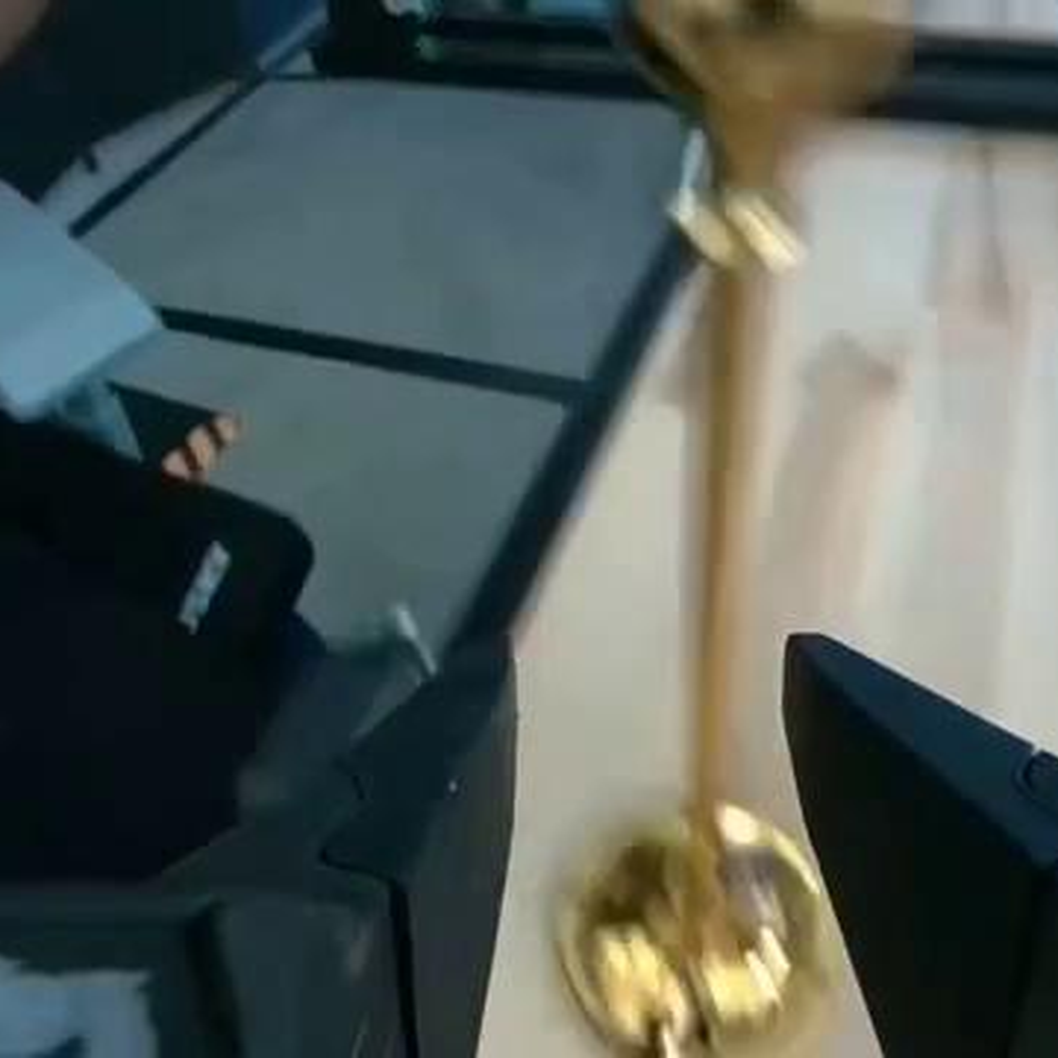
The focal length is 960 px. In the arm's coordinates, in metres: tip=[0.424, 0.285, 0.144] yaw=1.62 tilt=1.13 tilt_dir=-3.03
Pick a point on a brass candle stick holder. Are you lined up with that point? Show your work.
Brass candle stick holder: pixel (692, 909)
Spot straight below the gripper: below the picture
Offset right in the picture ≈ -0.004 m
Offset up in the picture ≈ 0.030 m
Picture right, in the arm's axes = (cos(yaw), sin(yaw)) = (cos(1.62), sin(1.62)) = (-0.049, 0.999)
Picture up, in the arm's axes = (-sin(yaw), cos(yaw)) = (-0.999, -0.049)
Move = offset right × picture right + offset up × picture up = -0.004 × (-0.049, 0.999) + 0.030 × (-0.999, -0.049) = (-0.030, -0.005) m
Target = tip + move = (0.424, 0.285) + (-0.030, -0.005) = (0.394, 0.280) m
Length of the move = √((-0.030)² + (-0.005)²) = 0.030 m
Lined up (within 0.02 m)? 0.030 ≥ 0.02, so no
